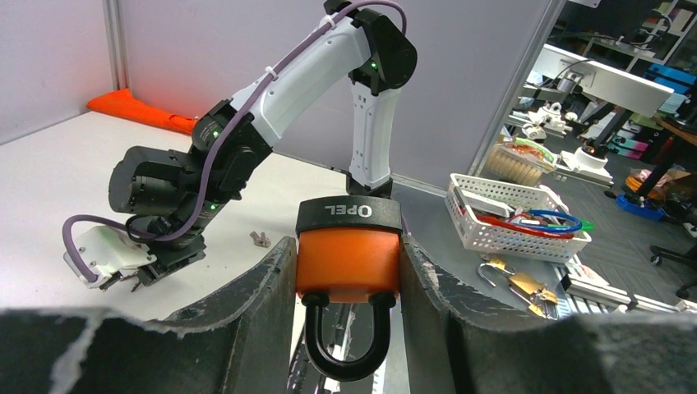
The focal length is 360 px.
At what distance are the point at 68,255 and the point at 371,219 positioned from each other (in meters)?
0.393

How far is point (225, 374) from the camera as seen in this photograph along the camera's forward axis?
0.199 feet

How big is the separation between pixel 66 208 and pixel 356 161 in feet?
1.690

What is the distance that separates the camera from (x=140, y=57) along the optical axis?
0.965m

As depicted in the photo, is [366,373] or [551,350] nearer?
[551,350]

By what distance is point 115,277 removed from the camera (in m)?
0.387

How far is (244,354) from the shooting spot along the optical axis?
7.1 centimetres

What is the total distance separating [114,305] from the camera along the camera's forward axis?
1.608 ft

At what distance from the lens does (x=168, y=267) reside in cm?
44.9

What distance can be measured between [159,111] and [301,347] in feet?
2.592

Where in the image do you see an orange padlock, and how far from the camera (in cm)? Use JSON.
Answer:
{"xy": [348, 264], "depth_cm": 13.7}

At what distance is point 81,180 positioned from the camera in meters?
0.683

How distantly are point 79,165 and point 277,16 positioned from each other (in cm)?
54.8

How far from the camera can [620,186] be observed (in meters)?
3.673

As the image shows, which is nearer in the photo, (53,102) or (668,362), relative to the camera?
(668,362)

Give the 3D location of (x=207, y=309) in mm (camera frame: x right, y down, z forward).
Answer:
(-32, 24, 76)

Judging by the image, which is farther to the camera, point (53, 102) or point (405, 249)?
point (53, 102)

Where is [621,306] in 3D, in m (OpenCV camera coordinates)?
(0.557, 0.226, 0.730)
